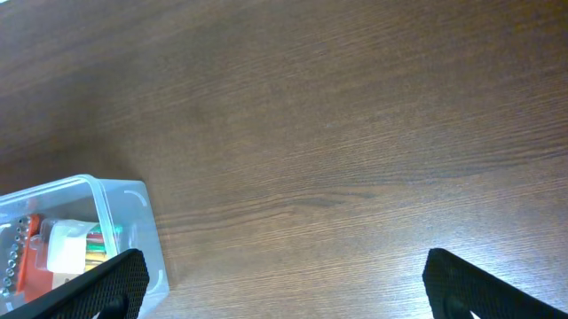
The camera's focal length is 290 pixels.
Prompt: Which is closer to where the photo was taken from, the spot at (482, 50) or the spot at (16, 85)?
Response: the spot at (482, 50)

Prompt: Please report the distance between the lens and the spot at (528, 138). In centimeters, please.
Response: 31.6cm

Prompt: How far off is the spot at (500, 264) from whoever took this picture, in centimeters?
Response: 31.7cm

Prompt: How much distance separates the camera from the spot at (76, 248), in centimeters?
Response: 37.5cm

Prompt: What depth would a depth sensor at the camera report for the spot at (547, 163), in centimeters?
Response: 31.2cm

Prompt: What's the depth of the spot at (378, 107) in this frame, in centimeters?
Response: 34.7cm

